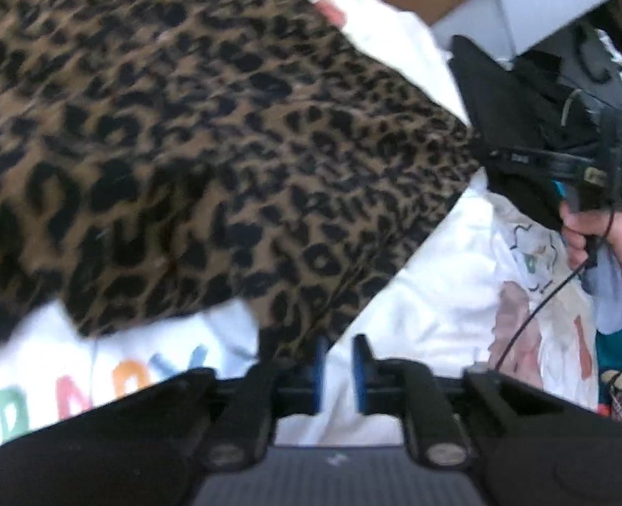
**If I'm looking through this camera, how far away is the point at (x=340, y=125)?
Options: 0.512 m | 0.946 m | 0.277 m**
0.277 m

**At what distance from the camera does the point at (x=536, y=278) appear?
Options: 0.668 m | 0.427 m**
0.427 m

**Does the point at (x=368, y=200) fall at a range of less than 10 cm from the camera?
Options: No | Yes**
No

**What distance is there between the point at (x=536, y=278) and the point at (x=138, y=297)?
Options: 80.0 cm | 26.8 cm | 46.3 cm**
46.3 cm

